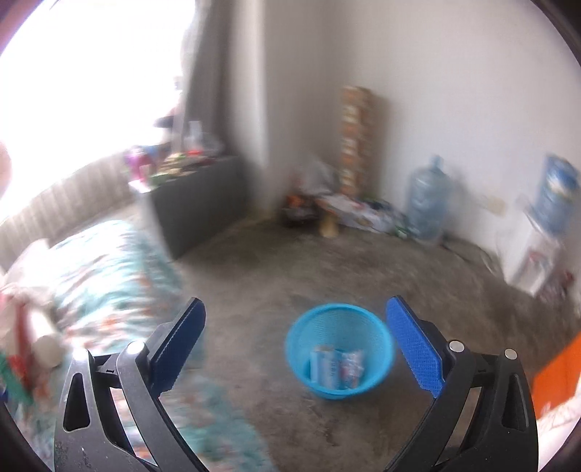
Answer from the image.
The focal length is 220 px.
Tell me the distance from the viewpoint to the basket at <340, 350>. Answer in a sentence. Along the camera's viewing axis, the basket at <340, 350> is 59.4 centimetres out.
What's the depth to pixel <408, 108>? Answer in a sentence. In camera coordinates, pixel <408, 108> has a depth of 104.3 centimetres.
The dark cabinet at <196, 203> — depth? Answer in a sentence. The camera is separated from the dark cabinet at <196, 203> by 106.5 centimetres.
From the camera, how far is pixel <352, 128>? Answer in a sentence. In camera coordinates, pixel <352, 128> has a depth of 113.4 centimetres.
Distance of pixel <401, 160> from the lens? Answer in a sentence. The range from the camera to pixel <401, 160> is 123.2 centimetres.
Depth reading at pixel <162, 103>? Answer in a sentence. Pixel <162, 103> has a depth from the camera of 117.1 centimetres.
